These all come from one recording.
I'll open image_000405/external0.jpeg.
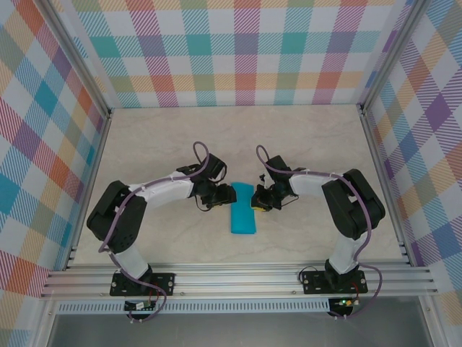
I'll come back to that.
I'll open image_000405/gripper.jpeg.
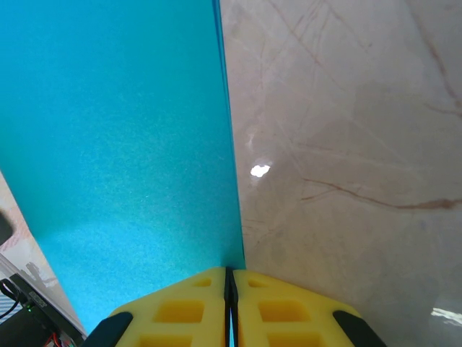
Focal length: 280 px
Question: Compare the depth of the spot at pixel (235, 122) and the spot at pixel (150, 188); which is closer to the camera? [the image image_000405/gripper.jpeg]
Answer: The spot at pixel (235, 122), I think.

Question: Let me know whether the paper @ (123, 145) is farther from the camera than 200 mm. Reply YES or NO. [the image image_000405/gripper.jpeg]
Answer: NO

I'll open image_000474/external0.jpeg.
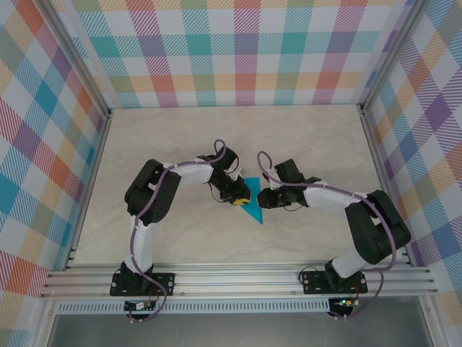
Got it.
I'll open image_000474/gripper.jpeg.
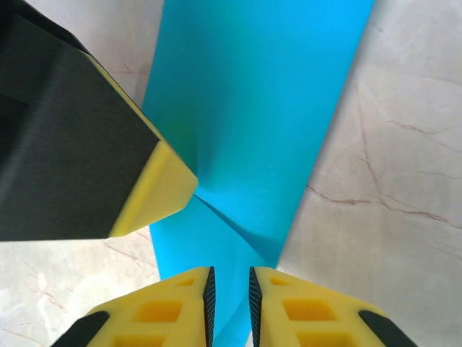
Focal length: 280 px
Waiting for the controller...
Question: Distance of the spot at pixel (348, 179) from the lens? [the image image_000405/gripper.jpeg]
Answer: The depth is 54 mm.

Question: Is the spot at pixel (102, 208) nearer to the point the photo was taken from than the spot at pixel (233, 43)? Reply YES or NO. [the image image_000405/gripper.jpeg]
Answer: NO

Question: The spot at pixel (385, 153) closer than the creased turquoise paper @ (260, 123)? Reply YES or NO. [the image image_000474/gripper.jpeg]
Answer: YES

